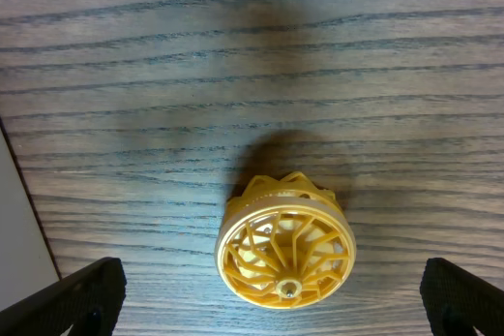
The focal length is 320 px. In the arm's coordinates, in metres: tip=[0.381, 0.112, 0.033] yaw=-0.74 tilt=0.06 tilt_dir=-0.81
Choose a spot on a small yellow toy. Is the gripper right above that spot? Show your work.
Small yellow toy: at (284, 247)
Going straight down, the gripper lands at: (265, 248)
Offset right in the image ~ 0.007 m
Offset up in the image ~ -0.002 m
Image right, in the arm's axes = (cos(yaw), sin(yaw)) = (cos(-0.74), sin(-0.74)) = (0.738, -0.674)
Image up, in the arm's axes = (-sin(yaw), cos(yaw)) = (0.674, 0.738)
Move = offset right * image right + offset up * image up = 0.007 * (0.738, -0.674) + (-0.002) * (0.674, 0.738) = (0.004, -0.006) m
New position = tip + move = (0.381, 0.112) + (0.004, -0.006) = (0.385, 0.106) m
Distance to move = sqrt(0.004**2 + (-0.006)**2) = 0.007 m
Lined up (within 0.02 m)? 0.007 < 0.02, so yes
